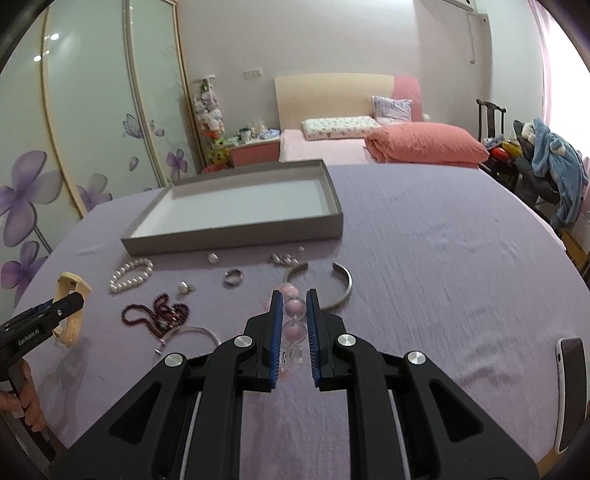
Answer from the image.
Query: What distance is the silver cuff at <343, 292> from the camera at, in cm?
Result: Somewhere near 21.5 centimetres.
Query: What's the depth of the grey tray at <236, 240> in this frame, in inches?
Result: Depth: 10.9 inches.
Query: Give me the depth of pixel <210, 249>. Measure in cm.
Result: Roughly 29.0 centimetres.
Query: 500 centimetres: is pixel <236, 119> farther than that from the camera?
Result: no
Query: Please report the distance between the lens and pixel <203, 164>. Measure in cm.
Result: Maybe 225.4 centimetres.
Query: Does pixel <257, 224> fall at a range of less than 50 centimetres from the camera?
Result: yes
